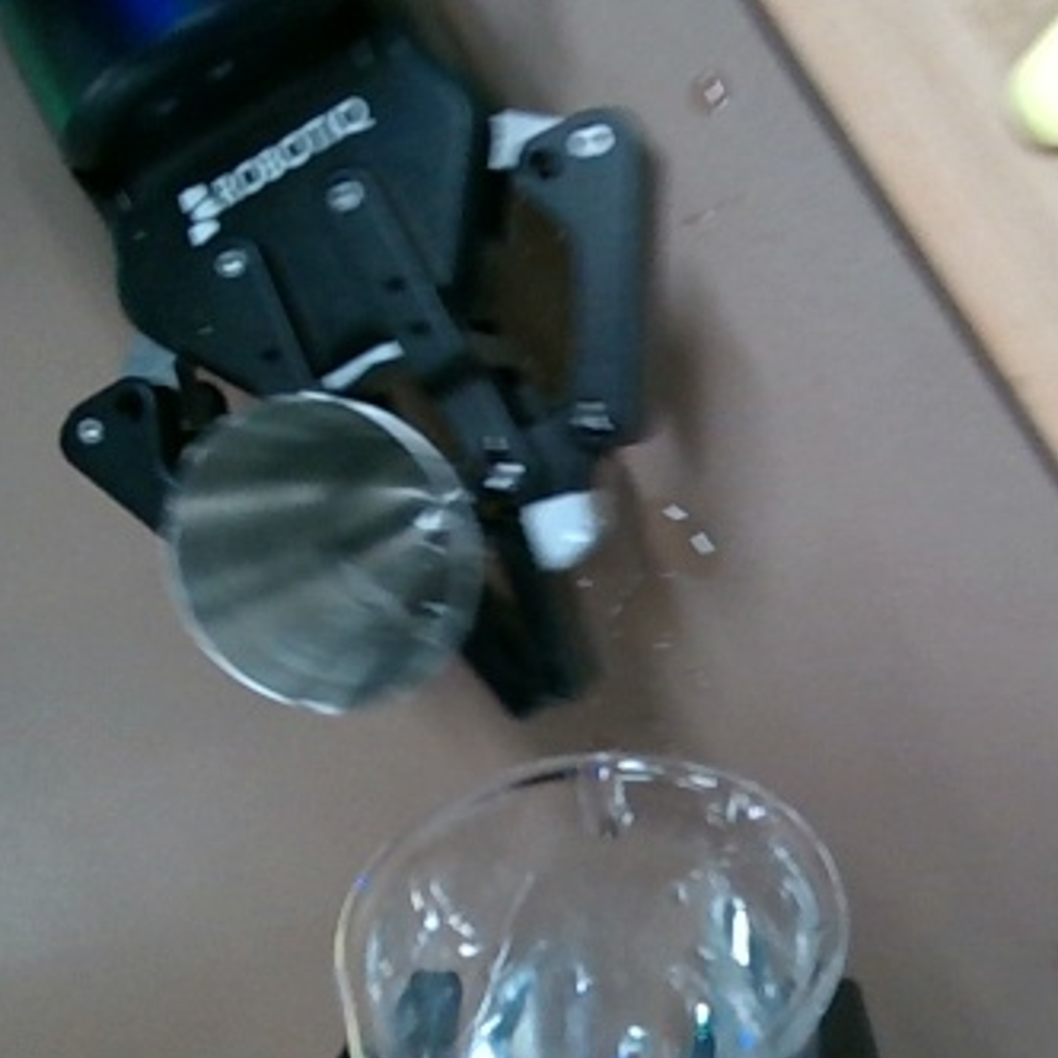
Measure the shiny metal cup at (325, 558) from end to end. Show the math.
Real span ≈ 4.9 cm
Endpoints: (268, 402), (376, 695)
Apparent span = √((376 − 268)² + (695 − 402)²) = 312 px
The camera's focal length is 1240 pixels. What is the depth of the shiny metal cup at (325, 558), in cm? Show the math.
Distance = focal length × real span ÷ apparent span = 1240 × 4.9 ÷ 312 = 19.5 cm
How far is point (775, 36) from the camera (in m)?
0.29
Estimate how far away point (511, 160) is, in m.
0.23
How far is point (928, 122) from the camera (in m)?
0.27
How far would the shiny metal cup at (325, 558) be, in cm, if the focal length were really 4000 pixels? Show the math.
Distance = focal length × real span ÷ apparent span = 4000 × 4.9 ÷ 312 = 62.8 cm
